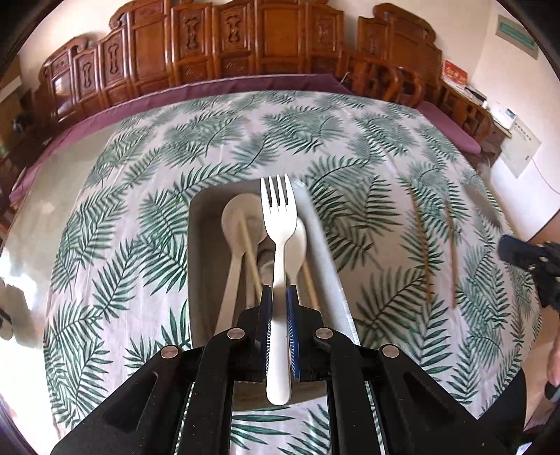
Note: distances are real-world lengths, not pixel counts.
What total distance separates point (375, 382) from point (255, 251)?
17.9 cm

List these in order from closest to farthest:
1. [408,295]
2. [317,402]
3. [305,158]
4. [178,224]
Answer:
1. [317,402]
2. [408,295]
3. [178,224]
4. [305,158]

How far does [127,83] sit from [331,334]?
4.691 ft

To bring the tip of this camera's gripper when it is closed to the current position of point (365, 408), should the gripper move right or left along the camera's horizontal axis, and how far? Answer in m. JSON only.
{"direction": "right", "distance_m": 0.024}

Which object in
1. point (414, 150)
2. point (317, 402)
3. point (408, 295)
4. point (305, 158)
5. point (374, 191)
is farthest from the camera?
point (414, 150)

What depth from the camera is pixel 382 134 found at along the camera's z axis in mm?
407

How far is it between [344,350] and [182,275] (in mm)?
198

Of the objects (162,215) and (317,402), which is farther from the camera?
(162,215)

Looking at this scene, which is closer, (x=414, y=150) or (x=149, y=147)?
(x=149, y=147)

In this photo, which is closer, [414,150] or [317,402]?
[317,402]

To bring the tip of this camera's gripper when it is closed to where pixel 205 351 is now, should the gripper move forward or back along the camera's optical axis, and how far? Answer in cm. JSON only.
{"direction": "back", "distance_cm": 6.2}

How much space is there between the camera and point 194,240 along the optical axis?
194 millimetres

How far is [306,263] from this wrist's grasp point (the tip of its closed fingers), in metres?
0.101

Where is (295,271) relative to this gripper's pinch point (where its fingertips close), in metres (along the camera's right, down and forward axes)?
(0.016, -0.001, 0.085)

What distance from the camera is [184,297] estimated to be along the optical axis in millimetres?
206

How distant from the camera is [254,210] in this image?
0.237 meters

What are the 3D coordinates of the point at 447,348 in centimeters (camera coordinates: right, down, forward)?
(20.7, 13.7, 18.0)

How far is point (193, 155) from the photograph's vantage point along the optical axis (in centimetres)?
32.7

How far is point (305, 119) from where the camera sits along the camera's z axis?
1.339 feet

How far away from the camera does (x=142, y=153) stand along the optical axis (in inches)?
13.23

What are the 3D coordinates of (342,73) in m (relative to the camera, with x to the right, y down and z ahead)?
(0.338, -0.885, 0.869)

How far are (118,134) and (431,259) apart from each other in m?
0.701

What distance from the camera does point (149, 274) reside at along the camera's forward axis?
0.707 feet

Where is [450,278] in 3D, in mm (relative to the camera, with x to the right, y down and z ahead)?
(242, 57, 230)

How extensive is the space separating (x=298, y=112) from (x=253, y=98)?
13.0cm

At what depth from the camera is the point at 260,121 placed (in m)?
0.392

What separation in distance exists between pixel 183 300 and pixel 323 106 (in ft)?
1.673
